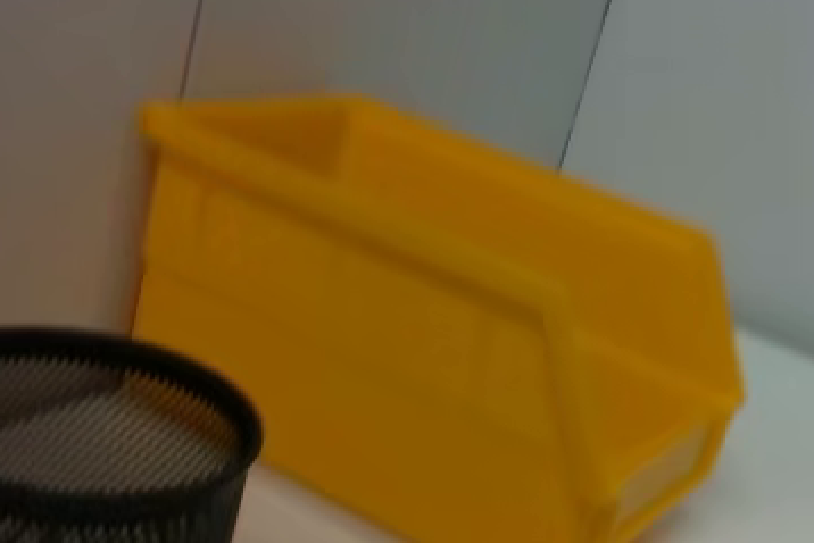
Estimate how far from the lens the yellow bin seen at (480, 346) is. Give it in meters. Around 0.458 m
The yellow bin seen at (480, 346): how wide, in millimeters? Around 236 mm
